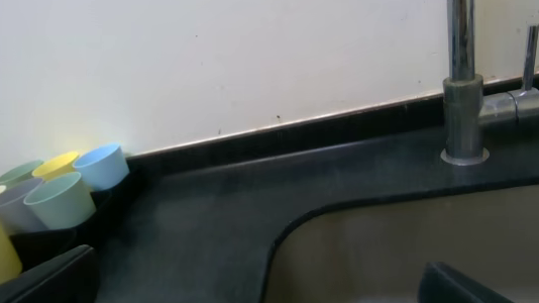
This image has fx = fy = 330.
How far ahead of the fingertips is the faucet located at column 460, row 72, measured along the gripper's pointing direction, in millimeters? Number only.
282

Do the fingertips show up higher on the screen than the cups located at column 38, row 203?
no

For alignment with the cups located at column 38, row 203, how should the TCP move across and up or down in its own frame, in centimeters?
28.5 to the left / 17.4 down

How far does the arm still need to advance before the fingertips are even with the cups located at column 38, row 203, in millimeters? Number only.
263

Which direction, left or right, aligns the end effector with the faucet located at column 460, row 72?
right

